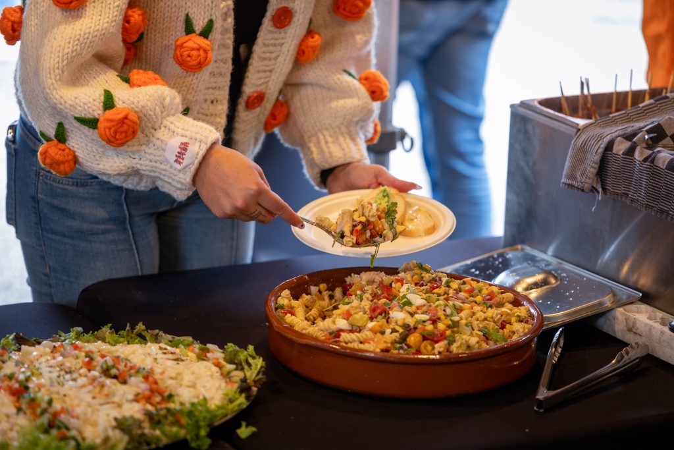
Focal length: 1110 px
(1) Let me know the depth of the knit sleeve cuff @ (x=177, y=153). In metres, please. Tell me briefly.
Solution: Depth: 1.57 m.
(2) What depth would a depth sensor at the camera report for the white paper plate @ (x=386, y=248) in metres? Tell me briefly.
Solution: Looks like 1.62 m.
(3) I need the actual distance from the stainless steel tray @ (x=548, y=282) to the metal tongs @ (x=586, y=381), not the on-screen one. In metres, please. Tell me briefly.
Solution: Approximately 0.27 m.
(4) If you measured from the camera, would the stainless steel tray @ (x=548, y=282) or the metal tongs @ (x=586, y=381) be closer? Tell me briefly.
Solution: That would be the metal tongs.
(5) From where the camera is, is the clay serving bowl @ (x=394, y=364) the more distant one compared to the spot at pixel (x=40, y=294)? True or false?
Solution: false
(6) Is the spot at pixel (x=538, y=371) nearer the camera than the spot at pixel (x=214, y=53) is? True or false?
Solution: true
